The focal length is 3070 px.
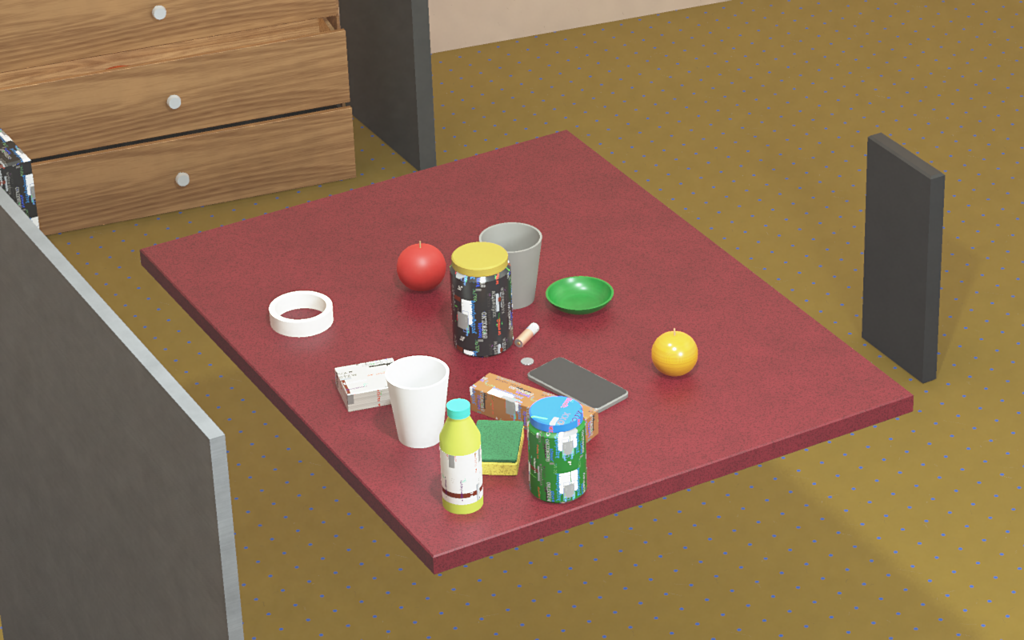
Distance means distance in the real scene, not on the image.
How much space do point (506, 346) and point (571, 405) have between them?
37.7 cm

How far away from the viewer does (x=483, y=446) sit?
13.531 feet

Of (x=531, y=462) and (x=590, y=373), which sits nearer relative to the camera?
(x=531, y=462)

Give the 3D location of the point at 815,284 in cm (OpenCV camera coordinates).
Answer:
(58.0, -6.8, 586.8)

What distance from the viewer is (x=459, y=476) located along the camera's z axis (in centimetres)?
400.2

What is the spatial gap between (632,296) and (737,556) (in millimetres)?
747

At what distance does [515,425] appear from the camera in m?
4.167

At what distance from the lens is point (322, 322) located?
444.5cm

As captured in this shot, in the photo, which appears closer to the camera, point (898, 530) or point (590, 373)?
point (590, 373)

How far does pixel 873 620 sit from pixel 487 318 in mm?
979

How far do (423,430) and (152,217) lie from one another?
215.1 cm

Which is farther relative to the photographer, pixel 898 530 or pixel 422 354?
pixel 898 530

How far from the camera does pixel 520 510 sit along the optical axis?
13.243 feet

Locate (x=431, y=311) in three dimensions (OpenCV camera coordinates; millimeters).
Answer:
(-118, -12, 4493)

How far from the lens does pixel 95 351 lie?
400.4 cm

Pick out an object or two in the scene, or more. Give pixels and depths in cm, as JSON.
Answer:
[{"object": "bottle", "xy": [461, 460], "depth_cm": 399.0}, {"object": "battery", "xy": [526, 334], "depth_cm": 440.1}]

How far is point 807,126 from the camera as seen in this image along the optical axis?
6446 millimetres

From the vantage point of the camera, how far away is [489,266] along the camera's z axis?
14.120ft
